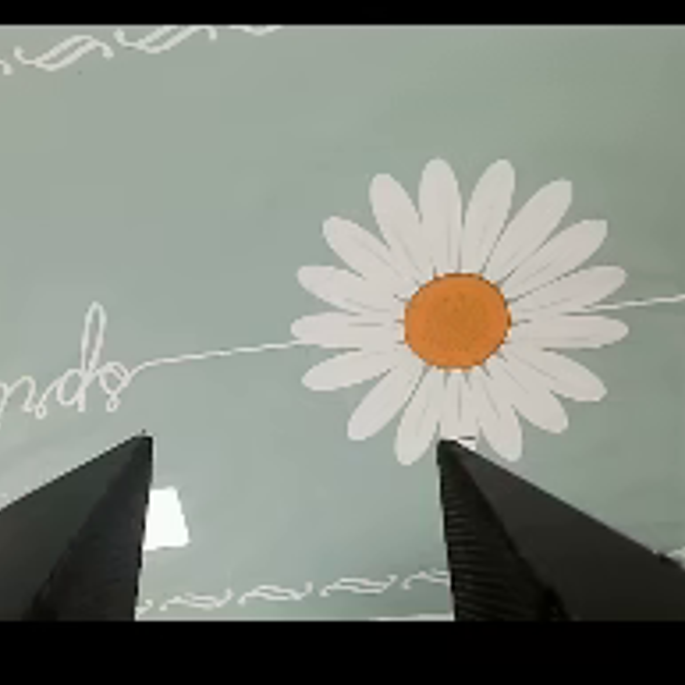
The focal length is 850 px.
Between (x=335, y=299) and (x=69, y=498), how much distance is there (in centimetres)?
22.4

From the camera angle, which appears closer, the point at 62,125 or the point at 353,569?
the point at 62,125

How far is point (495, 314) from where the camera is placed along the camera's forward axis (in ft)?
1.038

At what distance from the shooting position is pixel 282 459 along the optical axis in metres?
0.341

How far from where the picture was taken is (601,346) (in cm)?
32.1

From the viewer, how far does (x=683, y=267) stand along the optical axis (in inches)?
12.20

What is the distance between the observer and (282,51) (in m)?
0.281

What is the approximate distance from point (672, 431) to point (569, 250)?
86 millimetres

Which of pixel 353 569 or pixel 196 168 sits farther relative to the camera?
pixel 353 569

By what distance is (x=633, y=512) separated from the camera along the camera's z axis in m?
0.349

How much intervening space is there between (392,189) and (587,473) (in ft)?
0.456

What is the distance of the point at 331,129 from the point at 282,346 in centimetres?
8.3

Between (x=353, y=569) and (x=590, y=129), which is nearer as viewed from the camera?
(x=590, y=129)

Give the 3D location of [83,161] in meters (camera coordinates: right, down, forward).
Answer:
(-0.091, -0.064, 0.295)

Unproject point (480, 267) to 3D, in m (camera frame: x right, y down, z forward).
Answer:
(0.050, -0.027, 0.310)

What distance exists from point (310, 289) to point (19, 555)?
0.236 meters

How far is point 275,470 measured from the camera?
0.343m

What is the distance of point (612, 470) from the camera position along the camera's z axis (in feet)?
1.120

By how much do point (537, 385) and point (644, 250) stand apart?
0.062 m

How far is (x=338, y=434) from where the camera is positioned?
33.7 centimetres

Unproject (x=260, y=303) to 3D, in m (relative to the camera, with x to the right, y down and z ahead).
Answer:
(-0.030, -0.015, 0.316)
